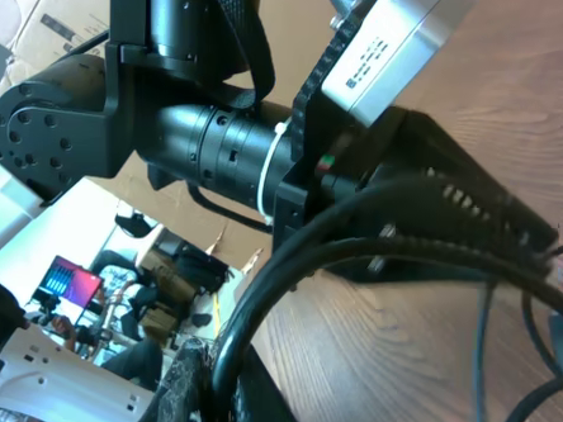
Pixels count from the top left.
Which of the spot at (x=69, y=284) and the spot at (x=189, y=119) is the camera farther from?
a) the spot at (x=69, y=284)
b) the spot at (x=189, y=119)
Answer: a)
Which of the spot at (x=34, y=398) and the spot at (x=175, y=311) is the camera farther from?
a) the spot at (x=175, y=311)
b) the spot at (x=34, y=398)
Answer: a)
Which of the spot at (x=359, y=322) and the spot at (x=523, y=370) is the camera farther from?
a) the spot at (x=359, y=322)
b) the spot at (x=523, y=370)
Answer: a)
What distance is the spot at (x=403, y=227) from the camera at?
a) 0.305 metres
b) 0.523 metres
c) 0.178 metres
d) 0.104 metres
Answer: c)
